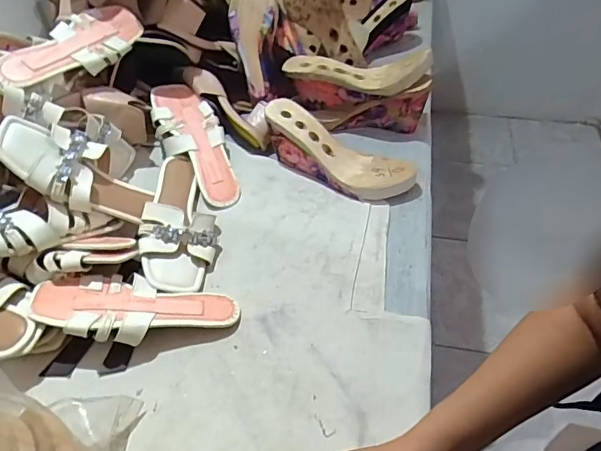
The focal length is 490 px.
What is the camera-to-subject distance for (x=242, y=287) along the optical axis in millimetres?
636

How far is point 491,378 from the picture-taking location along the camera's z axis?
0.42 metres

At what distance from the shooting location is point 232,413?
0.53m

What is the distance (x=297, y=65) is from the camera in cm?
80.7

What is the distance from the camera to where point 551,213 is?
5.565 ft

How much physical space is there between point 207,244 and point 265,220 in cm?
9.8

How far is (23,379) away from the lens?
564mm

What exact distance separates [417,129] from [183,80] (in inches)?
15.94

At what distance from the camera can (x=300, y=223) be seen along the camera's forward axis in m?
0.71

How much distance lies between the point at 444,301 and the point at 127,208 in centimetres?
105.0

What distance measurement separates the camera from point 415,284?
62.2 centimetres

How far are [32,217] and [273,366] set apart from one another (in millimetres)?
348

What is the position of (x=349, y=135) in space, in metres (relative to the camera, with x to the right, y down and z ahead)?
(0.082, -0.151, 0.820)

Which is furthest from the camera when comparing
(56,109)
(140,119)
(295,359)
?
(140,119)

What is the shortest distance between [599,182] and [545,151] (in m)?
0.21

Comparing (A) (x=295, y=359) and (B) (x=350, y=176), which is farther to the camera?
(B) (x=350, y=176)

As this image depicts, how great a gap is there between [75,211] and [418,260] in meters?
0.45

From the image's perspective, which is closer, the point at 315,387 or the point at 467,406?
the point at 467,406

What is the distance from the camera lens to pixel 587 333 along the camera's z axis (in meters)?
0.40

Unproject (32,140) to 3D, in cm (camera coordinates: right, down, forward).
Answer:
(-34.6, -11.0, 63.2)

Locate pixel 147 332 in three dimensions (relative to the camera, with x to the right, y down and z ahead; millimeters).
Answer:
(-179, 125, 573)

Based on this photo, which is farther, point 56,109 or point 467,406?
point 56,109

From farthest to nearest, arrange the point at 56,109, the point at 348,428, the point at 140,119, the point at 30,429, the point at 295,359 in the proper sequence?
the point at 140,119, the point at 56,109, the point at 295,359, the point at 348,428, the point at 30,429
